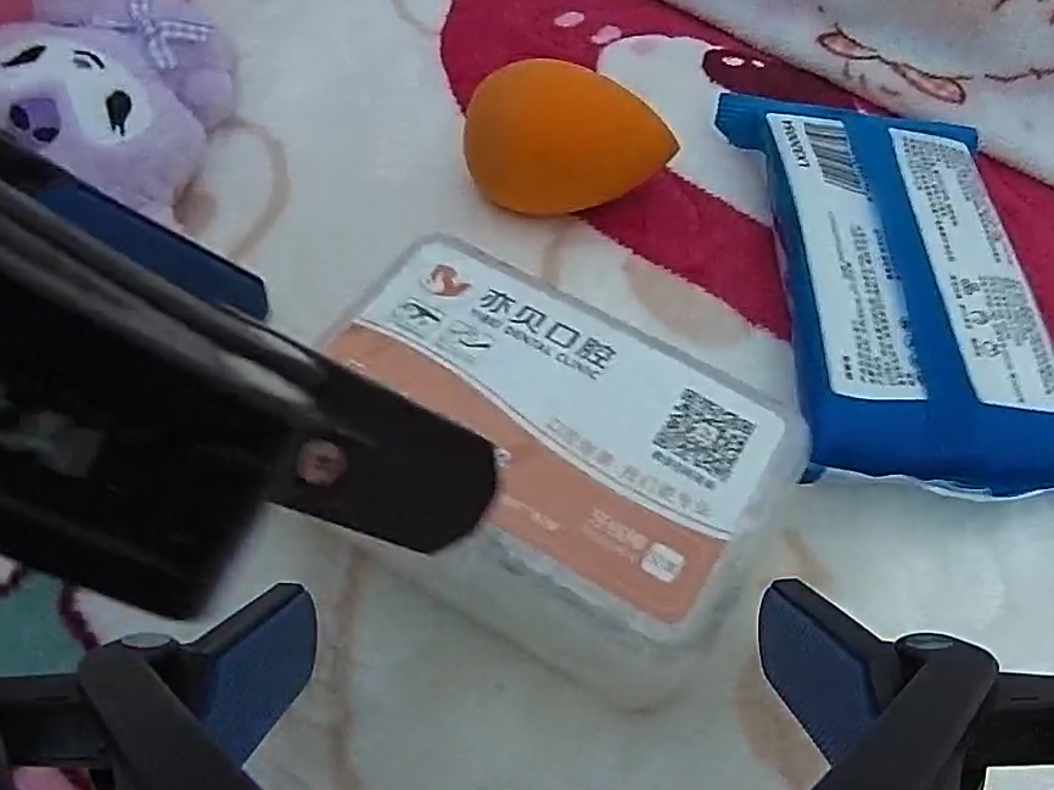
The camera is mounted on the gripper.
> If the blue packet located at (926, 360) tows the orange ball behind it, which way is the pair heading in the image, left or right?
right
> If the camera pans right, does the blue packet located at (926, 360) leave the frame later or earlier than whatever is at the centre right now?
later
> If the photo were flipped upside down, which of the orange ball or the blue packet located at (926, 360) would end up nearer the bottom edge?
the orange ball
